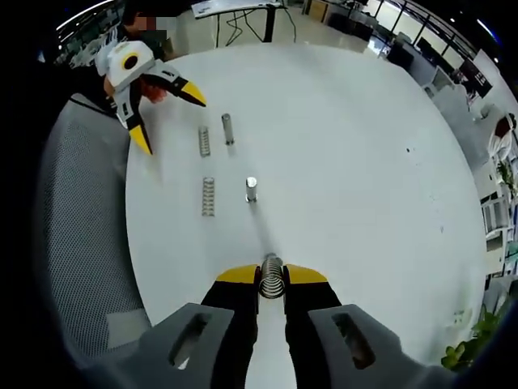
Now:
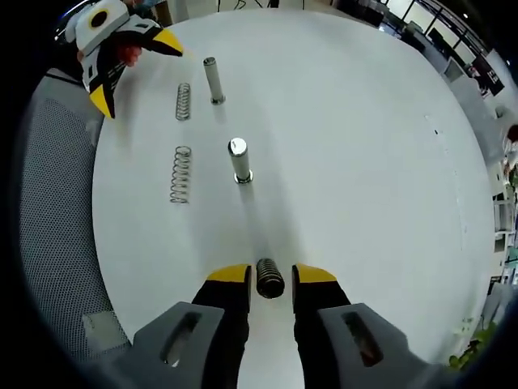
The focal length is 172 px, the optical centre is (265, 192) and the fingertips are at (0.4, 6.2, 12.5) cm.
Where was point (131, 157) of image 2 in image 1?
[162, 186]
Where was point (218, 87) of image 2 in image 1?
[231, 132]
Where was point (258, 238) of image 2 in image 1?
[264, 242]
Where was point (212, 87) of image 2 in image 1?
[228, 133]
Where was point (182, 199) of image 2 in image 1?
[210, 213]
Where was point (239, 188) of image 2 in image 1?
[250, 206]
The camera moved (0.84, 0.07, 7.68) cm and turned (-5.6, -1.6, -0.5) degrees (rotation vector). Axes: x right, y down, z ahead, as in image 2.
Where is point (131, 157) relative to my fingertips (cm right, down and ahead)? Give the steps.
In image 1: (162, 186)
Lens distortion: too large to triangulate
Depth ≈ 15.3 cm
Right of the camera ≈ -15.6 cm
Down from the camera ≈ -4.1 cm
From the fingertips = (right, down, depth) − fingertips = (-15.6, -4.1, 15.3) − (0.4, 6.2, 12.5) = (-16.0, -10.3, 2.8) cm
Between the fingers? no
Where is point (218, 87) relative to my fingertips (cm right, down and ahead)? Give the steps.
In image 1: (231, 132)
Lens distortion: too large to triangulate
Depth ≈ 15.0 cm
Right of the camera ≈ -4.8 cm
Down from the camera ≈ -11.0 cm
From the fingertips = (right, down, depth) − fingertips = (-4.8, -11.0, 15.0) − (0.4, 6.2, 12.5) = (-5.2, -17.2, 2.5) cm
Between the fingers? no
